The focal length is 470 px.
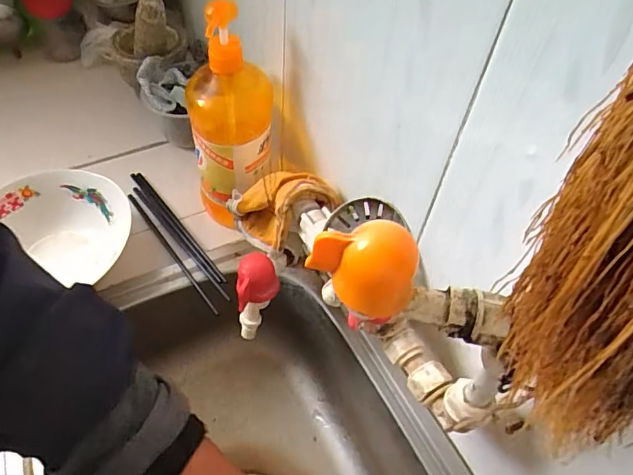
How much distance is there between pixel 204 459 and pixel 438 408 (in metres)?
0.175

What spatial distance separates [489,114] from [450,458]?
1.045ft

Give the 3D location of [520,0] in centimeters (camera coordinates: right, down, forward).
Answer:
(9.8, -11.5, 23.8)

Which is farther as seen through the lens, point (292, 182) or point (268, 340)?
point (268, 340)

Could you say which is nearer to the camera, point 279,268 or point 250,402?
point 279,268

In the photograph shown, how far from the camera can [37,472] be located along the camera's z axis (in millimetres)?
408

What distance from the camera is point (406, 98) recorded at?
16.14 inches

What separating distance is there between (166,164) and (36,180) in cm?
17.8

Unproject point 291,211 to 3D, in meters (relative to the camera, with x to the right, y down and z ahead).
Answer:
(-0.027, -0.026, 0.466)

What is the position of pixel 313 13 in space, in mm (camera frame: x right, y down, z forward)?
(-5, -235, 485)

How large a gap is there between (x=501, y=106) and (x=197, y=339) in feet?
1.643

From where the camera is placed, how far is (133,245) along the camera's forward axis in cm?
57.3

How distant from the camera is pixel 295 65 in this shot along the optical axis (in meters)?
0.501

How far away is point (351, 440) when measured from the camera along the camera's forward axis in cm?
58.2

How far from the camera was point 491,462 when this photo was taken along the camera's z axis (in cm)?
42.8

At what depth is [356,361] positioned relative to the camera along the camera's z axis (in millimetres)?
510

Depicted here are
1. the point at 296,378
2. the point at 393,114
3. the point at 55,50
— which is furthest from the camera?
the point at 55,50

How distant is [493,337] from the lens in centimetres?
25.4

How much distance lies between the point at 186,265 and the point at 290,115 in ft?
0.727

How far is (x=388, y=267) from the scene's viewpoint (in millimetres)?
222

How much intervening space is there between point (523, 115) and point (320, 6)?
11.39 inches

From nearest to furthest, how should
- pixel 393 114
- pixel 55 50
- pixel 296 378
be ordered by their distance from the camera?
pixel 393 114
pixel 296 378
pixel 55 50
